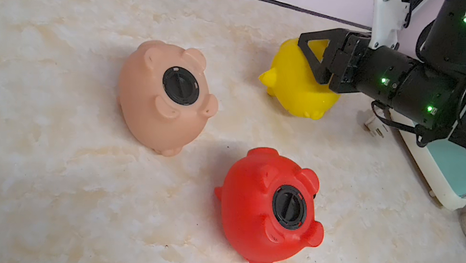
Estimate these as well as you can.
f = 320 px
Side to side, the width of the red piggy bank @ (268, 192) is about 0.113 meters.
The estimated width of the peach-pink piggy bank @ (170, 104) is 0.100 meters.
